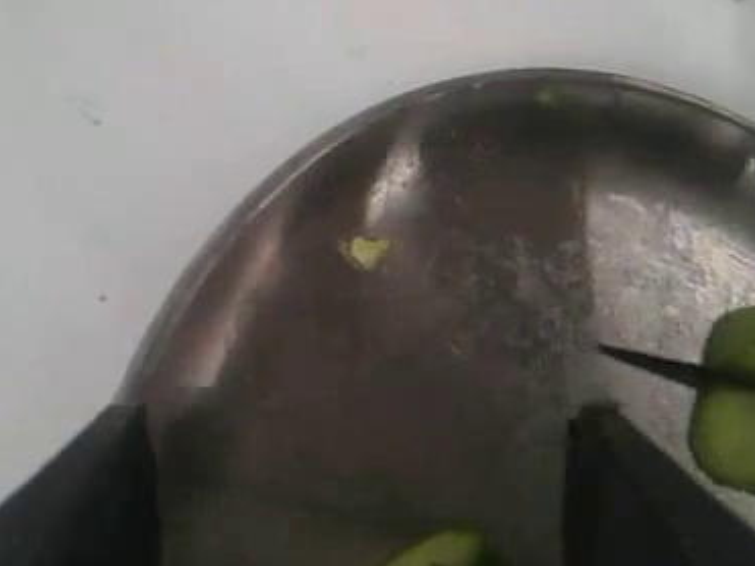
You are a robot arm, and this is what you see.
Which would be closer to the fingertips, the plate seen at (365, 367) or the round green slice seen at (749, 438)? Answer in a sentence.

I'd say the plate.

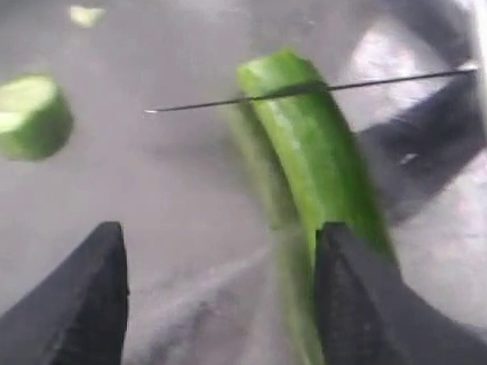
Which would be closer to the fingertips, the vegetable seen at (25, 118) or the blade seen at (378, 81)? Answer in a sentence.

I'd say the vegetable.

